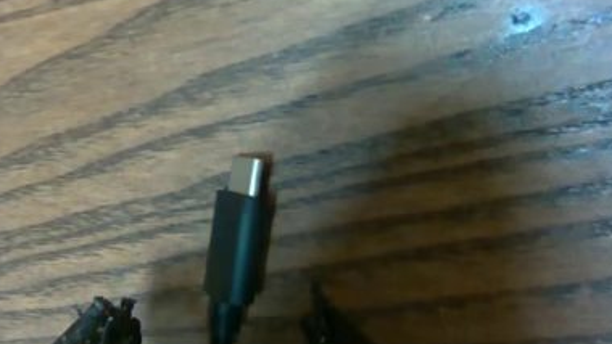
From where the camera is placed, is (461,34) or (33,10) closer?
(461,34)

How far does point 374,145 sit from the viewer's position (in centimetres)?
9.9

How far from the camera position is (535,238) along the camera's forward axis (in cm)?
9.4

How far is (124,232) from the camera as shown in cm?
11.3

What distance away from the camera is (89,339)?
0.239ft

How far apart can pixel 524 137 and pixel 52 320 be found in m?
0.107

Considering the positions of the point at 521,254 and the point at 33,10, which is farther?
the point at 33,10

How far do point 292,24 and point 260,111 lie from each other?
0.060ft

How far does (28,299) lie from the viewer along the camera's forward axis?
120mm

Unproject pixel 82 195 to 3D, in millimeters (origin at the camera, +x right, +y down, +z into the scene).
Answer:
(-51, 6, 115)

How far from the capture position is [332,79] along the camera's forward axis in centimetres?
10.1

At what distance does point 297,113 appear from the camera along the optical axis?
0.336ft

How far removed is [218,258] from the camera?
0.329ft

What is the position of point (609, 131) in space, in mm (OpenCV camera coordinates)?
(48, -7, 91)

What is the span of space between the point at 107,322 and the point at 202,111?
4.7 cm

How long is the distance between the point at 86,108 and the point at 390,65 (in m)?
0.068

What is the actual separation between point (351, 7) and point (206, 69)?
32 mm

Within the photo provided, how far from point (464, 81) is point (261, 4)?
4.1 centimetres

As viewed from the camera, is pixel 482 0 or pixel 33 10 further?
pixel 33 10

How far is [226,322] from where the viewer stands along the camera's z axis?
0.337ft

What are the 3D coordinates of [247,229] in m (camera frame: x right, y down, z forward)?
(-0.011, 0.011, 0.099)
